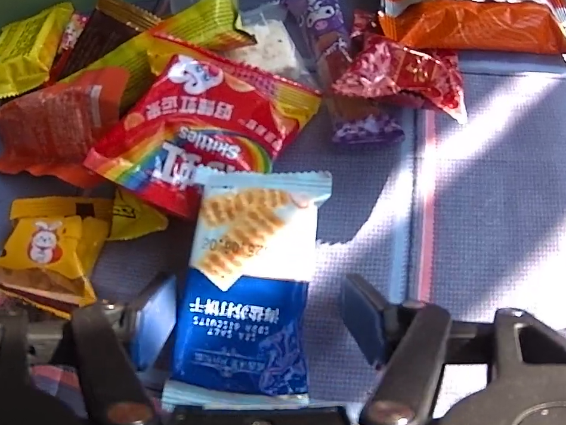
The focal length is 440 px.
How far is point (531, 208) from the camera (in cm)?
16.2
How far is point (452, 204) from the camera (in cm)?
17.2
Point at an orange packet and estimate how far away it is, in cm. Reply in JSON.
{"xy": [435, 8], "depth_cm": 19.5}
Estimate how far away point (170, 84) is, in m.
0.185
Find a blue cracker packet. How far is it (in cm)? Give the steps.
Location: (242, 304)
Opposite edges: (188, 271), (307, 285)
Size in the image = sqrt((307 - 188)^2 + (285 - 271)^2) = 120 px
True size ≈ 4.2 cm
Distance = focal length * true size / size in the image = 440 * 4.2 / 120 = 15.4 cm
